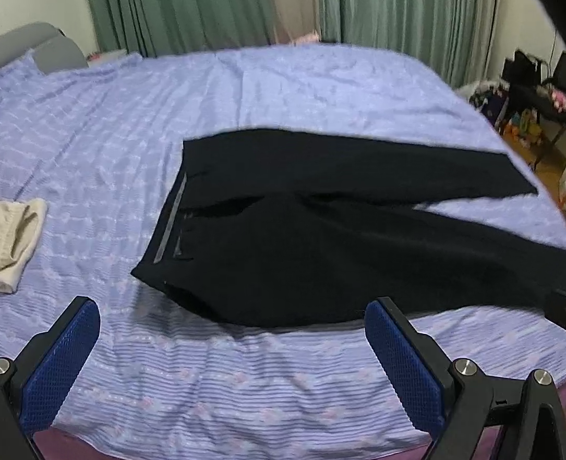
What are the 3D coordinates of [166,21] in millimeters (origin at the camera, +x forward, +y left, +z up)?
(1680, 703, 1345)

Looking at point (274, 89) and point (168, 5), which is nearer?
point (274, 89)

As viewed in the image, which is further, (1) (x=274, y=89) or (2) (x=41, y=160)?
(1) (x=274, y=89)

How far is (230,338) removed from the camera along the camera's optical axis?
0.381 metres

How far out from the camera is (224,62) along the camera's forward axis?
3.536ft

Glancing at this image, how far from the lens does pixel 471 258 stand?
1.501 ft

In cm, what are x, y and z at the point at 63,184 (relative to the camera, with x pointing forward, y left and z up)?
(56.6, 45.8, 9.2)

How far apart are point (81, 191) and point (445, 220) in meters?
0.691

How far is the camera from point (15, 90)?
713 mm

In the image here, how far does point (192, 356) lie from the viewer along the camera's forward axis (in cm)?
36.0

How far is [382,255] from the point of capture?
46.5 centimetres

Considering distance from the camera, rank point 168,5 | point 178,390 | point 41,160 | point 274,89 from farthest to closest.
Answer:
point 168,5 → point 274,89 → point 41,160 → point 178,390

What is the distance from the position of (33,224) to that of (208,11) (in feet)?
5.986

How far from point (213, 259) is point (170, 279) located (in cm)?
6.8

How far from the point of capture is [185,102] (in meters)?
0.829

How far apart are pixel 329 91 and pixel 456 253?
0.627 m

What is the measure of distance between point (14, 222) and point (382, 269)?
625 millimetres

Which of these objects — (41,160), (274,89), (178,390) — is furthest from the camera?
(274,89)

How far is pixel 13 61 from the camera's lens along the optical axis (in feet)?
2.533

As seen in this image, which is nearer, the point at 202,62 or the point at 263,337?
the point at 263,337

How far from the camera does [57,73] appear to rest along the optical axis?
2.802ft

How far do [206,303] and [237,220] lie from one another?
15.6 centimetres

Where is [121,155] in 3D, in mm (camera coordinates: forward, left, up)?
(641, 353, 165)
